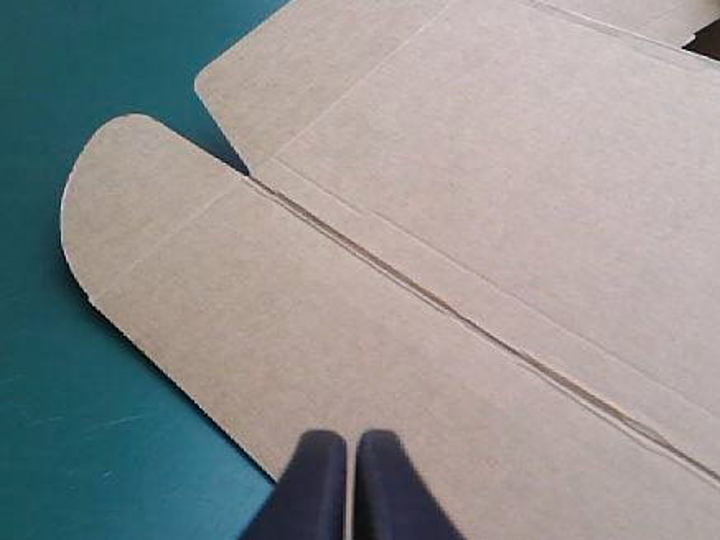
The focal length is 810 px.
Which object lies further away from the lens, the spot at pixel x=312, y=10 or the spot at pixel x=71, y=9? the spot at pixel x=71, y=9
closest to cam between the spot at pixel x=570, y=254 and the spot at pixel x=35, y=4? the spot at pixel x=570, y=254
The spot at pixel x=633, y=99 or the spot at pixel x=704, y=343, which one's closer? the spot at pixel x=704, y=343
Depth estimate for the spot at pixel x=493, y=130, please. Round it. approximately 16 in
